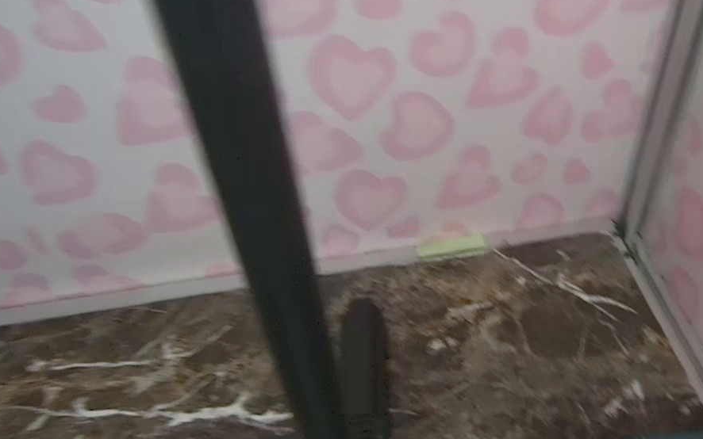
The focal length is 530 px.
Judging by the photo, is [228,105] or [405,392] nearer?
[228,105]

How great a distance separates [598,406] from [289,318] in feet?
1.148

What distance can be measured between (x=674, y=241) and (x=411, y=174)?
293 millimetres

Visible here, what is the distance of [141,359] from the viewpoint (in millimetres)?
527

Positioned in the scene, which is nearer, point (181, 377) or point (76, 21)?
point (76, 21)

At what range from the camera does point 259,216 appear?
0.149 meters

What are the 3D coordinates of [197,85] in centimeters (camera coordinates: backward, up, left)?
(-12.4, 2.7, 3.2)

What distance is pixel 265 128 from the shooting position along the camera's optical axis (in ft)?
0.432

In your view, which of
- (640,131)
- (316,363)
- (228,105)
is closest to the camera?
(228,105)

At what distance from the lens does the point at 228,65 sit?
119 millimetres

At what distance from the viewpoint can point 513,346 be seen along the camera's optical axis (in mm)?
470

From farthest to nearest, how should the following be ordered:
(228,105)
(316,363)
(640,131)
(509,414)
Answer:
(640,131)
(509,414)
(316,363)
(228,105)

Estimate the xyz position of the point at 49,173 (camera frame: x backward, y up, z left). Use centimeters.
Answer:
(-52.1, 3.9, 24.8)

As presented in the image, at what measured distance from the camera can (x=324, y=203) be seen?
1.819ft

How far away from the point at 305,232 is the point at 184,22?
64 millimetres

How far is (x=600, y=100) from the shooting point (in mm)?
482

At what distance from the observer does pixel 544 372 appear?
1.474 feet

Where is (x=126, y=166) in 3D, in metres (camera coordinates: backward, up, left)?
(-0.520, 0.045, 0.189)

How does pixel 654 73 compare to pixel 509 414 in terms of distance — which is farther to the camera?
pixel 654 73

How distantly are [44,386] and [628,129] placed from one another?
0.577 meters

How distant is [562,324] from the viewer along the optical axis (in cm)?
47.9

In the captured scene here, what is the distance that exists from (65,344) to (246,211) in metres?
0.471

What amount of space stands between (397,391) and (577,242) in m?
0.243
